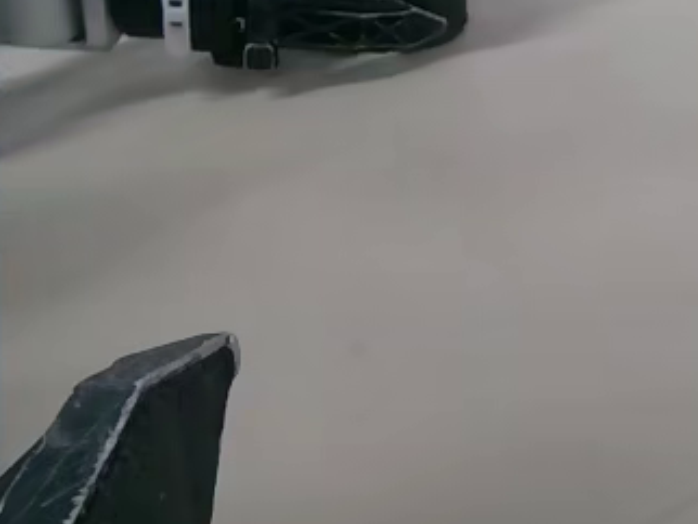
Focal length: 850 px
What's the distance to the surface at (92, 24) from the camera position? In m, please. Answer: Approximately 0.376 m
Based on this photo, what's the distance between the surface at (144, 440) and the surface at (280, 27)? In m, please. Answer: Approximately 0.320 m
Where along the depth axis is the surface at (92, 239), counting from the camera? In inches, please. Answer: Approximately 12.9 in
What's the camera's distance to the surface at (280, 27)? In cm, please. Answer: Approximately 37.3 cm
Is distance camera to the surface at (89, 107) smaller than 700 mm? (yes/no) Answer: Yes
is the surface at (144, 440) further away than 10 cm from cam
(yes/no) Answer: No
